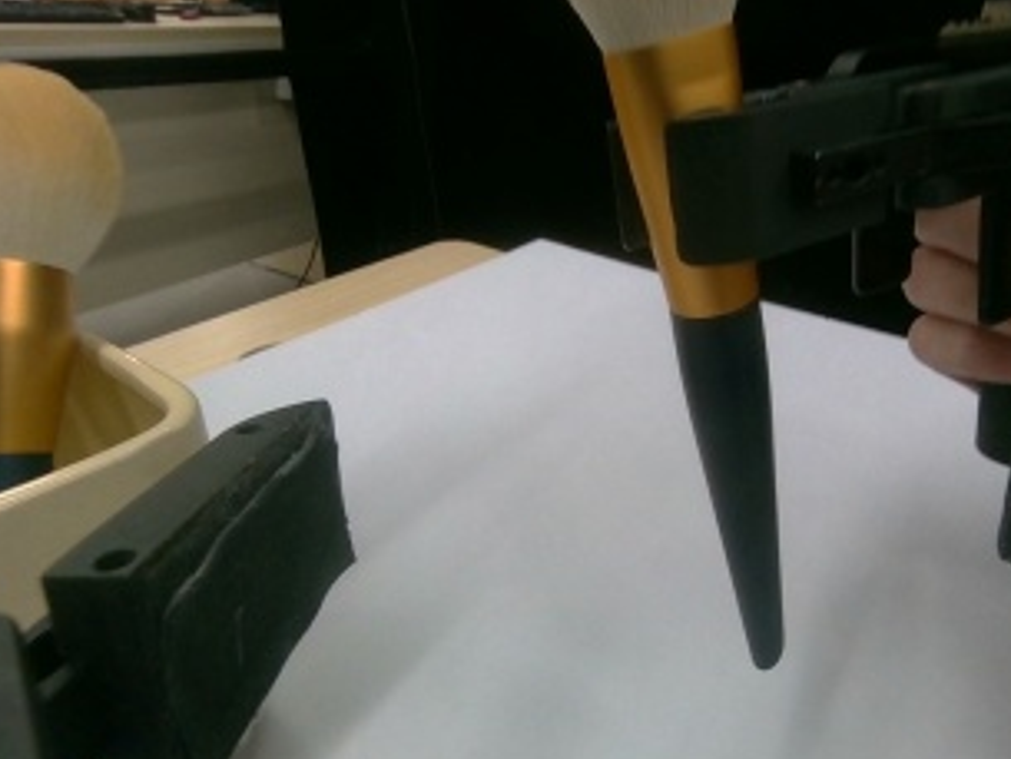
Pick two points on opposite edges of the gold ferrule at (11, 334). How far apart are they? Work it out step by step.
True size ~ 4.5 cm
Edges: (11, 260), (11, 452)
Size in pixels = 452 - 260 = 192 px
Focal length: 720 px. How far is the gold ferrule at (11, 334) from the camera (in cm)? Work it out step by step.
Depth = focal length * true size / size in pixels = 720 * 4.5 / 192 = 16.9 cm
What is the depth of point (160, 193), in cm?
142.5
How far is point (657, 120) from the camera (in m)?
0.113
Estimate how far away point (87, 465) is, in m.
0.143
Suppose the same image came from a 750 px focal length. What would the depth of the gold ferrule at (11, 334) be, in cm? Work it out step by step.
Depth = focal length * true size / size in pixels = 750 * 4.5 / 192 = 17.6 cm
